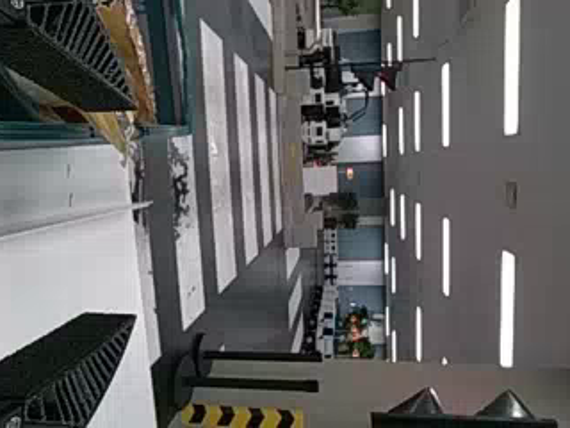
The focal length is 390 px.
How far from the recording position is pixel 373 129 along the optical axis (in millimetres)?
13388

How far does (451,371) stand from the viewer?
2.814 m

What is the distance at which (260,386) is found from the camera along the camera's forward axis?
234.3cm

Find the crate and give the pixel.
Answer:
[66, 131]

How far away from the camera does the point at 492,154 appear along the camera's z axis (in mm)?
4275

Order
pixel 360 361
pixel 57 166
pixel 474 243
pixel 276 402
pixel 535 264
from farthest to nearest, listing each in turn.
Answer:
pixel 474 243, pixel 535 264, pixel 360 361, pixel 276 402, pixel 57 166

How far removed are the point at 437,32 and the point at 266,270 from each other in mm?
4835

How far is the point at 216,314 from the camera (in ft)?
10.514

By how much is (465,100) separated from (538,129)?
2.059m

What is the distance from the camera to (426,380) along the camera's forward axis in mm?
2704

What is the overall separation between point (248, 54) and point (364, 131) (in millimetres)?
9563

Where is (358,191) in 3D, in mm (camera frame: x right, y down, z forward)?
(2592, -789, 13705)

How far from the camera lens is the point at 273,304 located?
18.532 ft

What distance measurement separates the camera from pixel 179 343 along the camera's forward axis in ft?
8.127

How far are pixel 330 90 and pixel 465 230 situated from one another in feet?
18.333

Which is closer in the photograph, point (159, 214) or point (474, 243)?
point (159, 214)

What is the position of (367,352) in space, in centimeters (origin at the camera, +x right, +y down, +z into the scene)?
(215.1, 360.2, 1012.6)

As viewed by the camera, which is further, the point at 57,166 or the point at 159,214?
the point at 159,214
